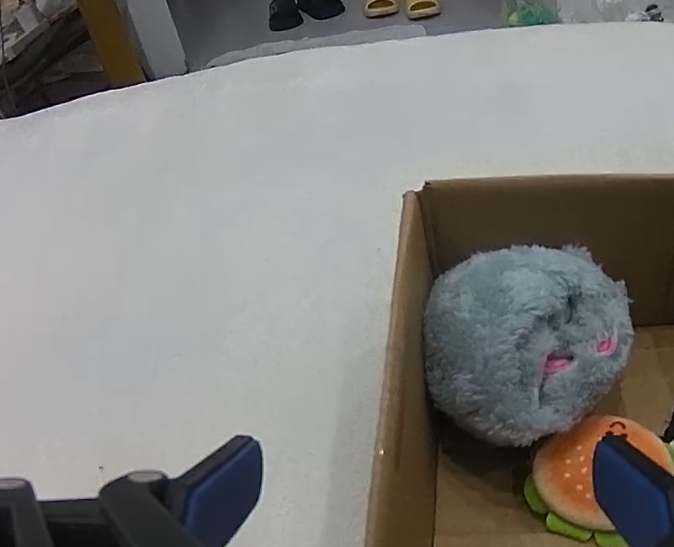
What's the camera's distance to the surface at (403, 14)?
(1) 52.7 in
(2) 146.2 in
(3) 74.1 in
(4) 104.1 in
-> 3
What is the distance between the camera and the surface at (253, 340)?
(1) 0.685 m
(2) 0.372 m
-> 2
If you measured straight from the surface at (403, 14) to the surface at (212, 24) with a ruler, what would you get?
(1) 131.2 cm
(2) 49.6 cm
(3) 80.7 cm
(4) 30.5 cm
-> 3
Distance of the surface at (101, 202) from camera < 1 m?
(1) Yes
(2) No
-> 1
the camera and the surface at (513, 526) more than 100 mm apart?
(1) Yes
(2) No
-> 1
